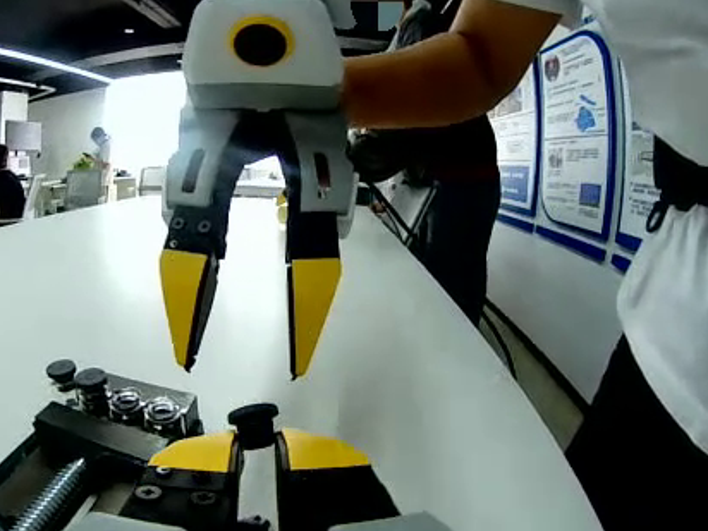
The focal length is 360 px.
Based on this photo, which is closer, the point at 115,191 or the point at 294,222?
the point at 294,222

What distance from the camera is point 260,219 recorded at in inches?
43.21

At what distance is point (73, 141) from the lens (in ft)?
14.564

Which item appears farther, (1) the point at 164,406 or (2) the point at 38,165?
(2) the point at 38,165

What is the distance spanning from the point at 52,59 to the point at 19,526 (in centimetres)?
588.7

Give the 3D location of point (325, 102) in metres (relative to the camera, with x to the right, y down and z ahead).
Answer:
(-0.011, -0.082, 0.169)

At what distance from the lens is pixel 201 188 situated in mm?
149

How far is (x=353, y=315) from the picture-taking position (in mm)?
444

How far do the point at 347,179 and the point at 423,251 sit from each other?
97.6cm

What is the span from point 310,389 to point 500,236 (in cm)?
269.6

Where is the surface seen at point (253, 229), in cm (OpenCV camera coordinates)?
(-26.2, -9.6, 92.0)

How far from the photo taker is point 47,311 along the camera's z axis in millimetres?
309

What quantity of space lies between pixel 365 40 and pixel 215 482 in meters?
5.180

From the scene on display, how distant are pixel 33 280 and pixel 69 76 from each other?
6.405m

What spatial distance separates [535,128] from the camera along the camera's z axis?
2175mm

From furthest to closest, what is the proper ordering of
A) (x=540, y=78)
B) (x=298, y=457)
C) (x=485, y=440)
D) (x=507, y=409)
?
(x=540, y=78)
(x=507, y=409)
(x=485, y=440)
(x=298, y=457)

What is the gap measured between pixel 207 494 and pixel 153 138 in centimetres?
599.0

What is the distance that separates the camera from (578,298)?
175.0 centimetres

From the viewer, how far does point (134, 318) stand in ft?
1.123

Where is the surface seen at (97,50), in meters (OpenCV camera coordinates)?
(-3.413, -3.138, 3.490)

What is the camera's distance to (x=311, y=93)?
0.162 meters

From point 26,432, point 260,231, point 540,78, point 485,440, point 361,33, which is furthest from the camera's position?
point 361,33

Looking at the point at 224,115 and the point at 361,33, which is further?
the point at 361,33
